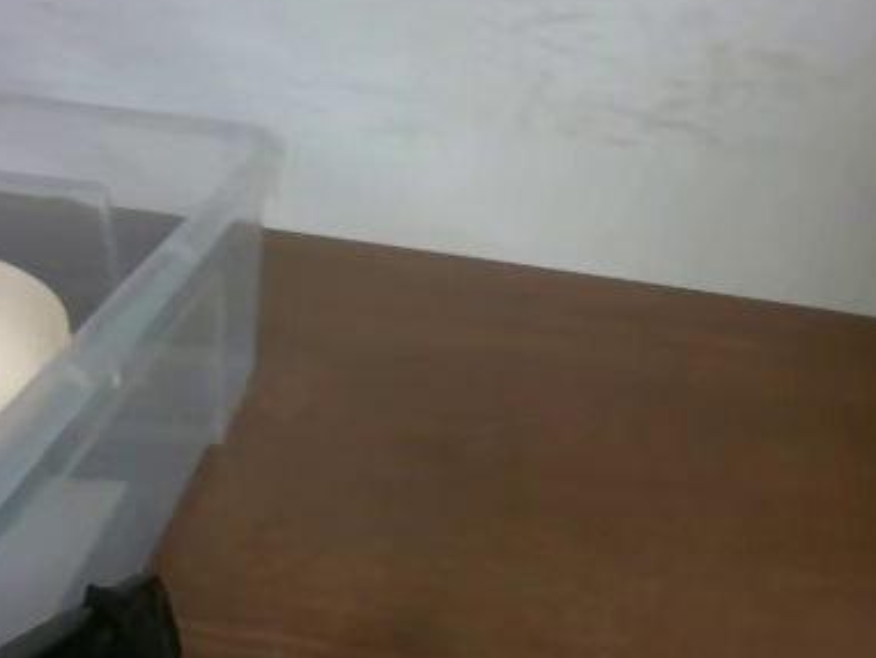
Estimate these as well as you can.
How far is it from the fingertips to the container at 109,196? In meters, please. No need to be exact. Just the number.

0.38

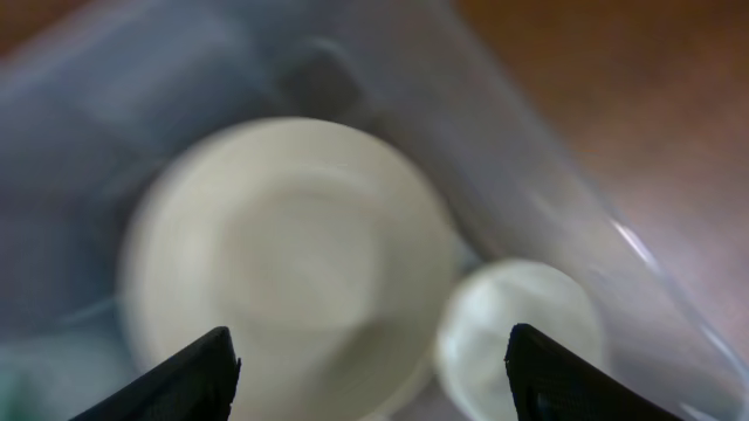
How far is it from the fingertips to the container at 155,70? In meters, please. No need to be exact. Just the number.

0.22

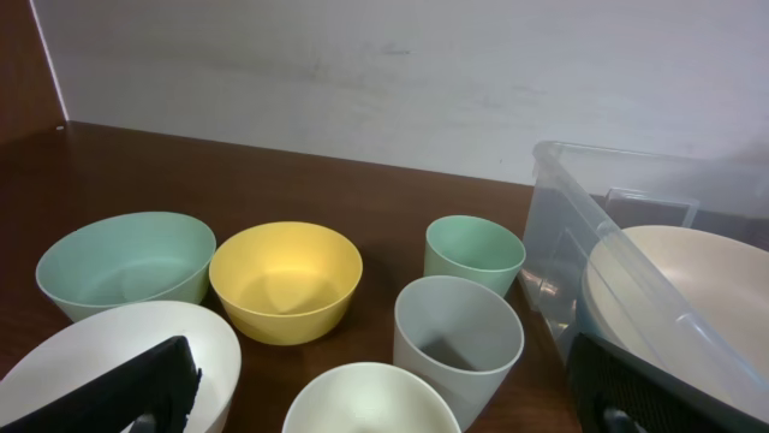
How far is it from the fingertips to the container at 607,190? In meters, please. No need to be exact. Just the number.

0.37

